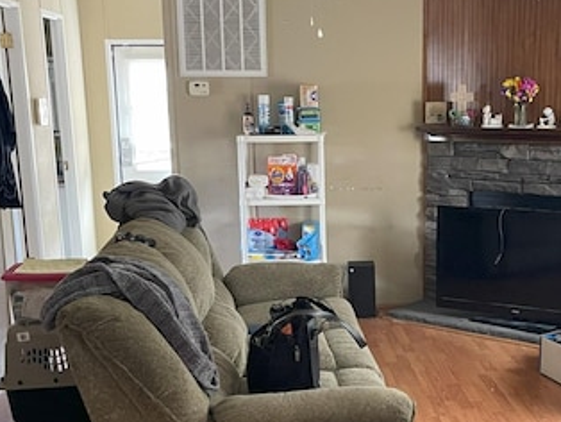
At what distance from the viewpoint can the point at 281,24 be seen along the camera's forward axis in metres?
5.52

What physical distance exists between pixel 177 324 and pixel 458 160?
3.54 meters

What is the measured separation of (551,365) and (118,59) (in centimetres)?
439

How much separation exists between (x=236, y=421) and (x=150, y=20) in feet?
16.4

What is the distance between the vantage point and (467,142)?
18.4ft

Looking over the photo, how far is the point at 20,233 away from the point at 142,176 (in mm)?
2209

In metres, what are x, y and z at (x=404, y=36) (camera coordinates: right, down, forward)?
(0.85, -1.18, 5.61)

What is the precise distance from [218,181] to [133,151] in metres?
1.88

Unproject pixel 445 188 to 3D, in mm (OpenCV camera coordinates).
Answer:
(1160, -158, 5682)

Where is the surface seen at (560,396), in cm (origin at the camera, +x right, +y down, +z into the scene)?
(145, 96, 407)

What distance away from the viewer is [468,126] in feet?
18.1

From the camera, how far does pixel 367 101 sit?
5.64 m

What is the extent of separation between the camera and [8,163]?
446cm

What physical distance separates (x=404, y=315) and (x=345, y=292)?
1.44ft

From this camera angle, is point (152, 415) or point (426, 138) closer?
point (152, 415)

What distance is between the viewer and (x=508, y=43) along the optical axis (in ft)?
18.4

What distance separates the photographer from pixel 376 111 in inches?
223

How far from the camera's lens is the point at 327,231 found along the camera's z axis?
18.9 feet

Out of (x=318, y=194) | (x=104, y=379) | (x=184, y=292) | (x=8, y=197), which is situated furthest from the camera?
(x=318, y=194)

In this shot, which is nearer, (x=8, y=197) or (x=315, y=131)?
(x=8, y=197)

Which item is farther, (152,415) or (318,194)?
(318,194)

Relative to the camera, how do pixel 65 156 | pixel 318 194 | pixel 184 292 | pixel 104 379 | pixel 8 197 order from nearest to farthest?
pixel 104 379 → pixel 184 292 → pixel 8 197 → pixel 318 194 → pixel 65 156

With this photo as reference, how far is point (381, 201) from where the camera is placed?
575 centimetres
